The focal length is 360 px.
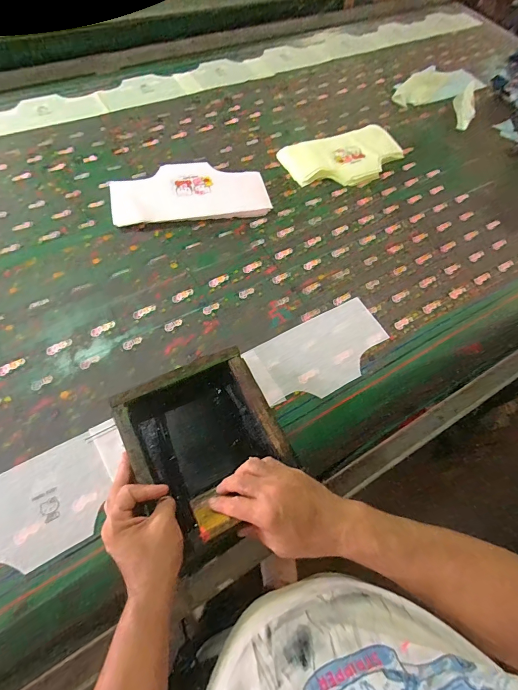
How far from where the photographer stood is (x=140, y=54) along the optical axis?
118.2 cm

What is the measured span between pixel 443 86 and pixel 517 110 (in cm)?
24.9

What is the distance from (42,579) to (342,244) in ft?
2.502

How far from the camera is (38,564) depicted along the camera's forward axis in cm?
46.2

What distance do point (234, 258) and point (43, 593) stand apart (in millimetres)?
607

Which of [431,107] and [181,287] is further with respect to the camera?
[431,107]

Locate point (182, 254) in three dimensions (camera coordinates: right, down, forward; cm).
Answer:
(-15.6, -18.4, 73.1)

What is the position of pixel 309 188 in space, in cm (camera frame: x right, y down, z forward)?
(12.3, -37.7, 86.8)

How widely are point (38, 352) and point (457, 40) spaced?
177.4 cm

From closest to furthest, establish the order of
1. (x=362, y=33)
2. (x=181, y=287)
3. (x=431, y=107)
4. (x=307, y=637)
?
(x=307, y=637)
(x=181, y=287)
(x=431, y=107)
(x=362, y=33)

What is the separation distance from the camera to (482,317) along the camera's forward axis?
72.5 cm

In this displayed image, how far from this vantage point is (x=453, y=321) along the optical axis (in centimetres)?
70.9

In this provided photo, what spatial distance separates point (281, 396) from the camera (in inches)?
23.52

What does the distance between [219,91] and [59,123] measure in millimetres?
461

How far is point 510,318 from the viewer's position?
74.4cm

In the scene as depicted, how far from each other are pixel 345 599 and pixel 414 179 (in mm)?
930

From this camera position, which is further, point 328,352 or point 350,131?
point 350,131

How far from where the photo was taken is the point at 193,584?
47.1 centimetres

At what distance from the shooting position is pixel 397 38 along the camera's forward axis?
53.33 inches

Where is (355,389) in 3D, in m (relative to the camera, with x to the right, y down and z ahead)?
(0.167, 0.078, 0.622)

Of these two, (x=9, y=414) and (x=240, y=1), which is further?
(x=240, y=1)

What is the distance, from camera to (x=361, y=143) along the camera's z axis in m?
0.961

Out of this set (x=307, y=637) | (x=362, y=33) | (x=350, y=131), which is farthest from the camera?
(x=362, y=33)
